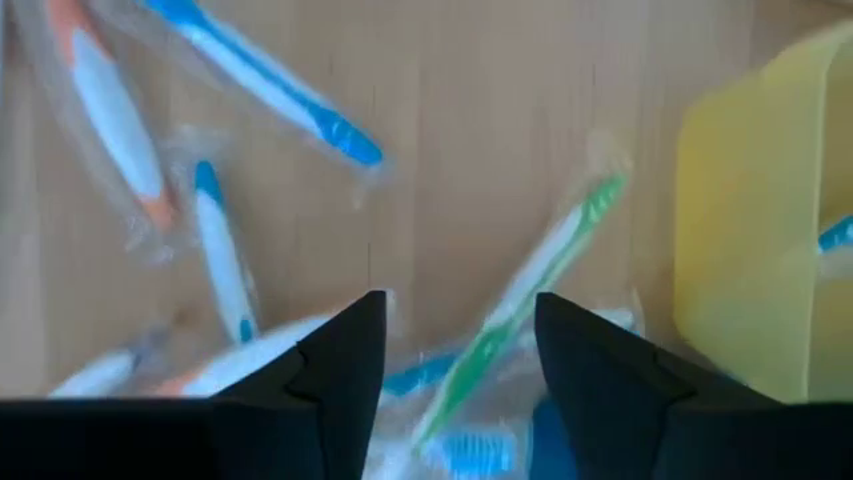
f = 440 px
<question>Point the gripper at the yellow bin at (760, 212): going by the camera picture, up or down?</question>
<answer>Shift up.</answer>
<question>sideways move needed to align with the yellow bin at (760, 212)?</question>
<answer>From here, 99 mm to the right.</answer>
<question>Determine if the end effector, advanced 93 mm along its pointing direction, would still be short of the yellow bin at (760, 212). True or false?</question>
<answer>False.</answer>
